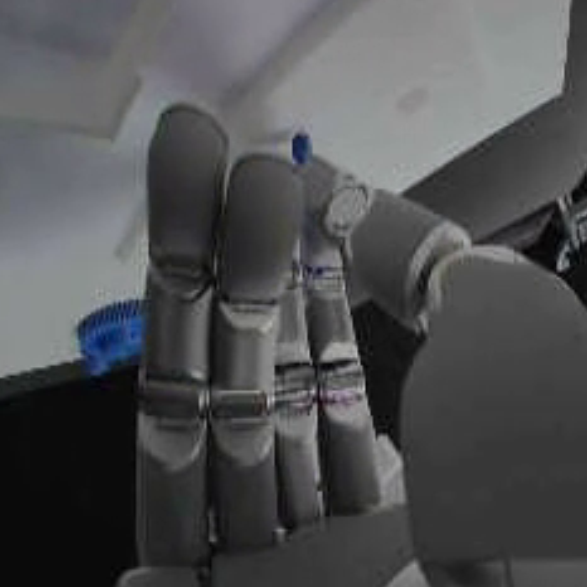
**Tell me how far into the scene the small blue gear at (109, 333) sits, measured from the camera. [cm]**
24.4 cm

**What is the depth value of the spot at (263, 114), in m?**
0.123 m

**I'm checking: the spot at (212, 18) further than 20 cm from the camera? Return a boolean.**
False

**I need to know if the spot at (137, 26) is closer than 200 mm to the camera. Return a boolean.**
True

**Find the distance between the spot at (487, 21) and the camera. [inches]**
4.1 in

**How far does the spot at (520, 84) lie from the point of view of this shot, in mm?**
149 mm

